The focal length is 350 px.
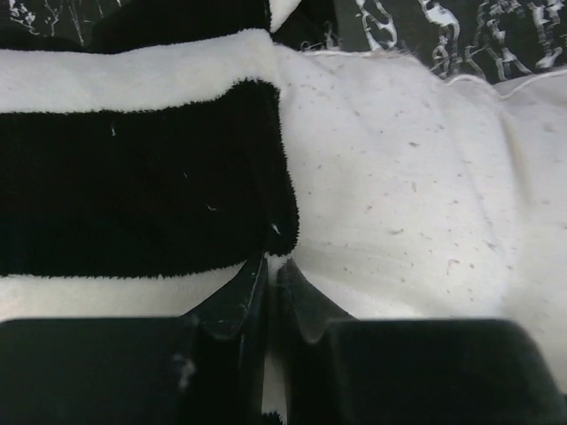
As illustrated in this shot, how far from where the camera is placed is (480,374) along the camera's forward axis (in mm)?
30

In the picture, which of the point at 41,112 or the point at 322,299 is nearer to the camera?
the point at 322,299

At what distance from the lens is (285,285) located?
0.335ft

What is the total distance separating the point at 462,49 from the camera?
0.30 metres

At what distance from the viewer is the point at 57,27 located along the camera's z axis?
0.29 m

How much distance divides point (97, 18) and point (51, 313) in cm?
25.2

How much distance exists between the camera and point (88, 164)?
0.19 m

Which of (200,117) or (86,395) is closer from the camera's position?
(86,395)

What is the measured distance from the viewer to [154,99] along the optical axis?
0.19 m

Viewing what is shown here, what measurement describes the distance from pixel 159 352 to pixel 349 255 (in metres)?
0.14

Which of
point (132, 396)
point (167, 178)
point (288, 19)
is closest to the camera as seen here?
point (132, 396)

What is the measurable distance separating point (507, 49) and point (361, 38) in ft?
0.42

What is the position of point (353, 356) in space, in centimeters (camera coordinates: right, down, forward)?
(0.7, 1.3, 3.1)

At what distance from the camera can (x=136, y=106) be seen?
0.19 metres

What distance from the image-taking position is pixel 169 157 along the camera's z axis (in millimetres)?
185

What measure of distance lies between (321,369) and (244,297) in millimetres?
62

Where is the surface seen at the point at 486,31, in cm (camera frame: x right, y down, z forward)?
(18.2, -15.9, 29.7)
